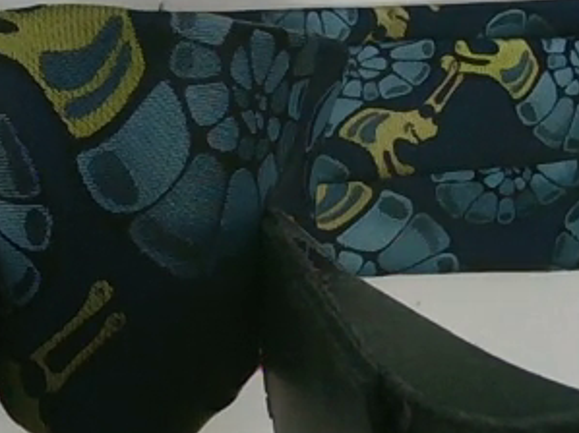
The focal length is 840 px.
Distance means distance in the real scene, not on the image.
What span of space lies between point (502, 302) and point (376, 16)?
9.1 cm

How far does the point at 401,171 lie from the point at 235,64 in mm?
99

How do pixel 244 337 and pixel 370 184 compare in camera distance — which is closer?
pixel 244 337

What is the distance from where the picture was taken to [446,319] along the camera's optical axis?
0.242 metres

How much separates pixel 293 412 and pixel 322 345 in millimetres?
17

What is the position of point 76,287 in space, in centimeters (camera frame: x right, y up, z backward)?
(-3.2, -1.0, -12.2)

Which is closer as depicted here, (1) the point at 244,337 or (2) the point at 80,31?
(2) the point at 80,31

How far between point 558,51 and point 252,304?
0.126 meters

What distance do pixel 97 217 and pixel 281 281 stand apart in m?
0.028

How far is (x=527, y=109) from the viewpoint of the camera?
22.3cm

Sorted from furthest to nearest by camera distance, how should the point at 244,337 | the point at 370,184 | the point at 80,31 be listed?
the point at 370,184, the point at 244,337, the point at 80,31

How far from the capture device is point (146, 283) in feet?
0.407

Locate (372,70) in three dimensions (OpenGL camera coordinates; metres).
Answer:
(0.019, 0.036, -0.207)

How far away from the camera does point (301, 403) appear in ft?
0.338

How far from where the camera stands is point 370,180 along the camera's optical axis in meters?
0.212

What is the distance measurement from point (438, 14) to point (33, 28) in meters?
0.126

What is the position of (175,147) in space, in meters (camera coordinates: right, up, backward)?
(-0.017, 0.010, -0.120)

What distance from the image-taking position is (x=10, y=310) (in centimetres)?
12.7

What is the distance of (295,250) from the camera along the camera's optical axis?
12.0cm

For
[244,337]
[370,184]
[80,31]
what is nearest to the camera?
[80,31]

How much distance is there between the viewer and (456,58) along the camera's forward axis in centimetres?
21.4

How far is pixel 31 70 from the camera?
113mm
